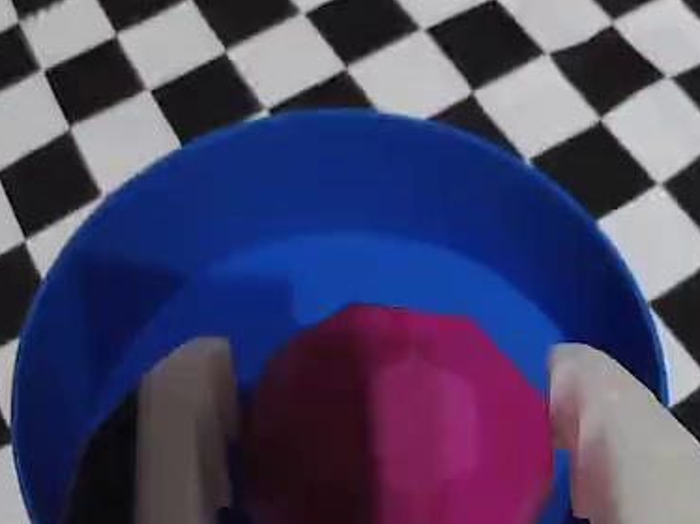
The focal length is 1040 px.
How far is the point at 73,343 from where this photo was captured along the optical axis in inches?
6.93

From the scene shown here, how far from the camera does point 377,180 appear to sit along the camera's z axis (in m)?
0.191

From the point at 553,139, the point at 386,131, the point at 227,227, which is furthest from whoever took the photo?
the point at 553,139

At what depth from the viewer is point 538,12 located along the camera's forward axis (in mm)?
237

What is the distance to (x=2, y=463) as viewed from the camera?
0.623ft

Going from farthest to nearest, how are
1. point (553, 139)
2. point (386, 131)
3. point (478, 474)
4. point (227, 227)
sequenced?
point (553, 139)
point (227, 227)
point (386, 131)
point (478, 474)

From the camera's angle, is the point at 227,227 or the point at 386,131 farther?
the point at 227,227

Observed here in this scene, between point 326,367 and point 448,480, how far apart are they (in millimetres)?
19

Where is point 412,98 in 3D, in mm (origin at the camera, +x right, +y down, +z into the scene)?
(14, -36, 226)

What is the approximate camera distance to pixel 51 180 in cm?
22.1

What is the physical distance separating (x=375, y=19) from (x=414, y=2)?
0.035 feet

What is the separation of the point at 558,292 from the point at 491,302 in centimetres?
1.8

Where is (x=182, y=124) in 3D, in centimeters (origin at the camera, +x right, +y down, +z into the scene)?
(-3.8, -3.0, 22.7)

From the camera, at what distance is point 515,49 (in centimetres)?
23.1

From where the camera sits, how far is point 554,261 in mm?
180

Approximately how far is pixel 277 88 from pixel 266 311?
56 mm

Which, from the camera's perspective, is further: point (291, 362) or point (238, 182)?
point (238, 182)

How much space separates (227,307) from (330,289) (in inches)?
0.82

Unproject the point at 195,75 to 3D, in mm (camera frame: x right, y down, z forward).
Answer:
(-36, -43, 233)

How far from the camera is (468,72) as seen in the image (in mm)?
229

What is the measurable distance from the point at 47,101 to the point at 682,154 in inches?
5.79

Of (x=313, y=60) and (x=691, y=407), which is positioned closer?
(x=691, y=407)

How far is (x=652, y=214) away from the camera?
0.209 meters
